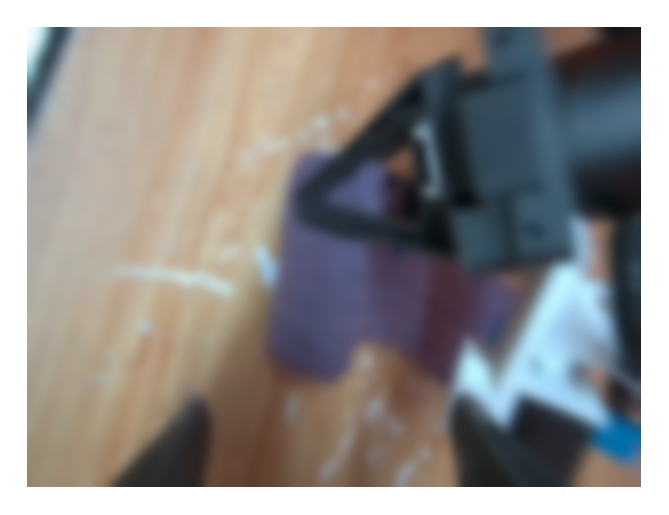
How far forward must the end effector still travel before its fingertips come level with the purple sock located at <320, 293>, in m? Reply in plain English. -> Something like 0.056 meters.
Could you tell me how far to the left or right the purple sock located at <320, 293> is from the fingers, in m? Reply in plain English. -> Roughly 0.004 meters to the left.
